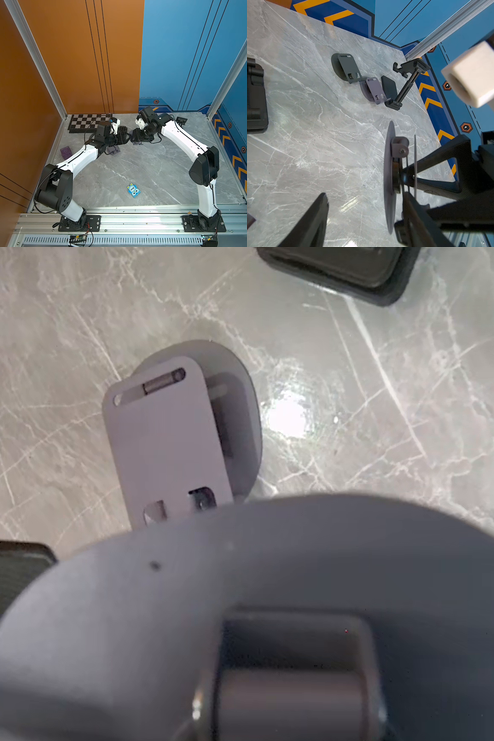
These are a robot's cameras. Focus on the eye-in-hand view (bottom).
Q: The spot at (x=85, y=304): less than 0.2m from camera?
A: no
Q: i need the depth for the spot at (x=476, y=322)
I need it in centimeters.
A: 23.7cm
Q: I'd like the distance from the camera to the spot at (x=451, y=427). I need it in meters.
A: 0.240m
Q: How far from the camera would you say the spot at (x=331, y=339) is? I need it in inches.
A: 10.4in
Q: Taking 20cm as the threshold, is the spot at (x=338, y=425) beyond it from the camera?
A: yes
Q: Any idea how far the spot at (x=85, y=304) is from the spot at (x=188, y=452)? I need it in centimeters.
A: 11.0cm
